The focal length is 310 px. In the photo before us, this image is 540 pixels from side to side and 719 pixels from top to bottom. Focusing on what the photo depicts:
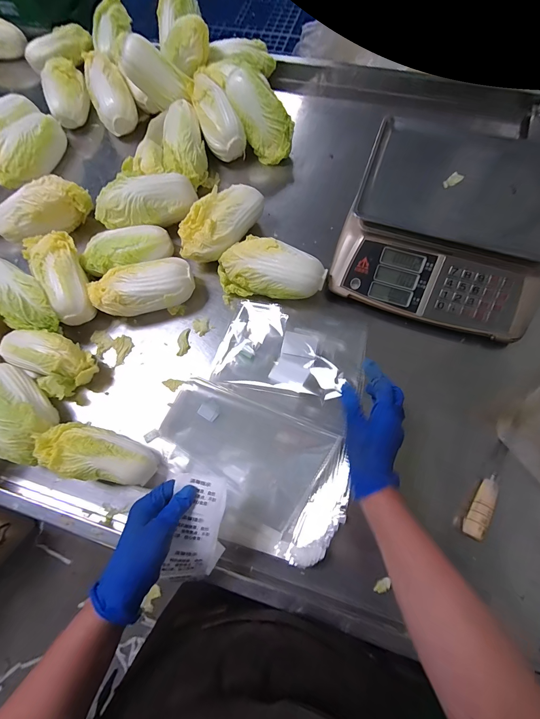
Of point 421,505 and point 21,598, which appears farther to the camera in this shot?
point 21,598

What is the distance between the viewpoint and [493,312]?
529mm

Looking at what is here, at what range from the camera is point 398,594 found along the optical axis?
31.2cm

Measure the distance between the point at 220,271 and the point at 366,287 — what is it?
0.916 feet

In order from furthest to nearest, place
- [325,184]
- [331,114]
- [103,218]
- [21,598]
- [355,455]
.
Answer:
[21,598] → [331,114] → [325,184] → [103,218] → [355,455]

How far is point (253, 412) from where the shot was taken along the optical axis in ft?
1.677

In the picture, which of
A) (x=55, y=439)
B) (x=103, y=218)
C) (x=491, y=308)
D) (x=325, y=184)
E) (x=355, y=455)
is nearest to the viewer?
(x=355, y=455)

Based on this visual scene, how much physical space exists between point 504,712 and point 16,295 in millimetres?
763

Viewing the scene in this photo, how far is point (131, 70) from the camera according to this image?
67.0 centimetres

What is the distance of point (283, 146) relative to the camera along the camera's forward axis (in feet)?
2.280

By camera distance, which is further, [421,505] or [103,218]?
[103,218]

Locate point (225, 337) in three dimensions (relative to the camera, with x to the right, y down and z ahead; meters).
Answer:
(-0.082, -0.041, 0.573)

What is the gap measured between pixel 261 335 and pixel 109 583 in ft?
1.302

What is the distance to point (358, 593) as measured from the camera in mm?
447

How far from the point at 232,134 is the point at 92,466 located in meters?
0.693

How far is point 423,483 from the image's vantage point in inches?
19.81

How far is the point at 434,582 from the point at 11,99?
3.952ft

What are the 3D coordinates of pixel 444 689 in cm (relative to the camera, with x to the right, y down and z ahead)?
(14.9, 28.1, 26.2)

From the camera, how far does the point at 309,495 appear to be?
1.557 ft

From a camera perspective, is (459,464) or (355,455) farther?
(459,464)

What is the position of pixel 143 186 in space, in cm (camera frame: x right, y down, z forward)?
(-23.9, -32.6, 58.0)

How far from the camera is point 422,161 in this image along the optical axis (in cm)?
65.8

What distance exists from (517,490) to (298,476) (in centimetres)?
33.6
